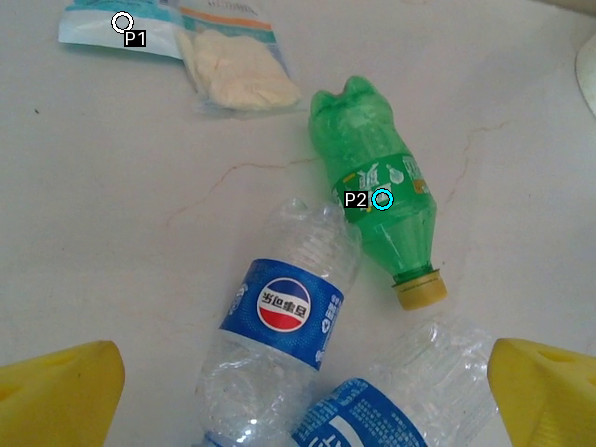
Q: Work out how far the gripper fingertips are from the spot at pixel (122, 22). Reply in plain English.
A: It measures 28 cm.
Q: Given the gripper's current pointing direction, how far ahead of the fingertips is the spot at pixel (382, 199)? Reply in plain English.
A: About 14 cm, forward only.
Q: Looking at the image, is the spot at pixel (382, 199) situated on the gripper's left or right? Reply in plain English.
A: The answer is right.
